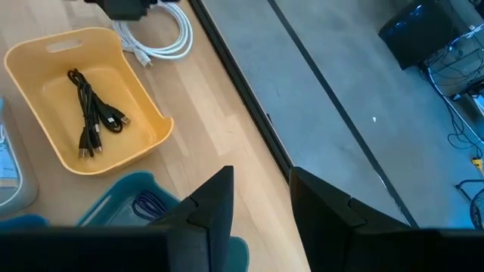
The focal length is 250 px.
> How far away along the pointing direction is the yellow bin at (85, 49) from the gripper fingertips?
11.9 inches in the pointing direction.
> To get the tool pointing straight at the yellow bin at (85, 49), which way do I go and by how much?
Move 9.9 inches left and 1.9 inches up.
